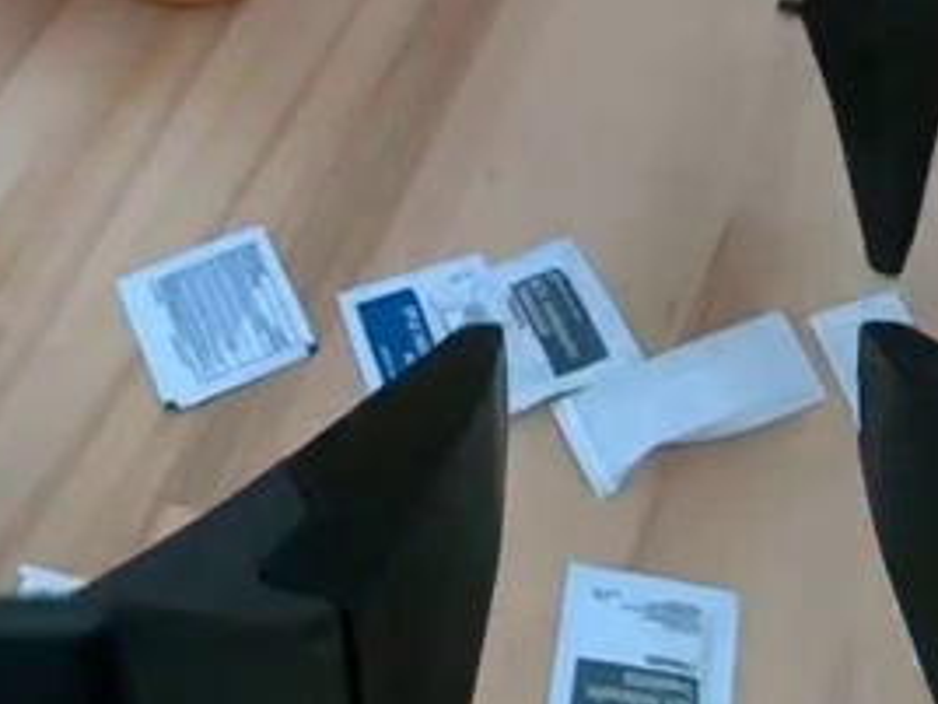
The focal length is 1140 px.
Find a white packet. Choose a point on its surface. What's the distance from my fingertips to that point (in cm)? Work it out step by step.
Where the fingertips would meet: at (691, 383), depth ≈ 11.0 cm
White packet: at (729, 383), depth ≈ 37.6 cm
Ahead = object depth − fingertip depth = 37.6 − 11.0 = 26.6 cm
Right of the fingertips ≈ 3.7 cm
Down from the fingertips ≈ 4.7 cm
Straight-line distance = √(ahead² + right² + down²) = √(26.6² + 3.7² + 4.7²) = 27.3 cm
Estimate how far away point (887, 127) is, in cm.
29.1
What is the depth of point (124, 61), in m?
0.40
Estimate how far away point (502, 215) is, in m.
0.40
